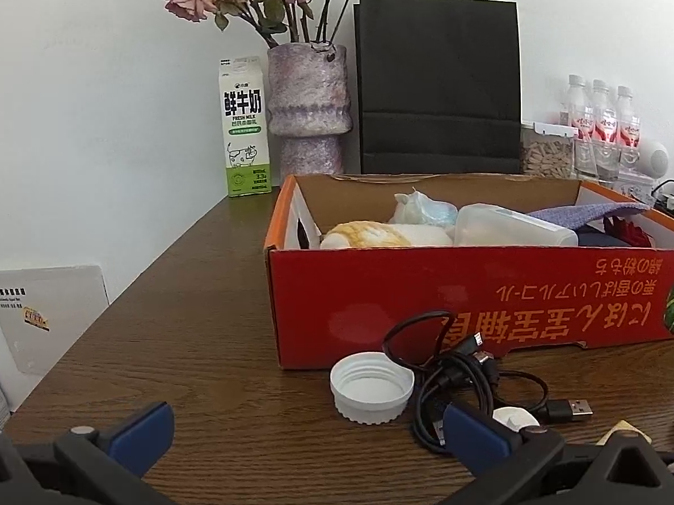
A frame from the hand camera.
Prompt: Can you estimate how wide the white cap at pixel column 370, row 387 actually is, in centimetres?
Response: 4.0

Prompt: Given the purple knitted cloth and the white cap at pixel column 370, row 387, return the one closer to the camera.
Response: white cap

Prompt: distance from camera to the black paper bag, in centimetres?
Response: 56.7

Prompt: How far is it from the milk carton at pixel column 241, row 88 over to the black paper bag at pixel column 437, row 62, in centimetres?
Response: 31.5

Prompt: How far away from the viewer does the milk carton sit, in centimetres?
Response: 62.2

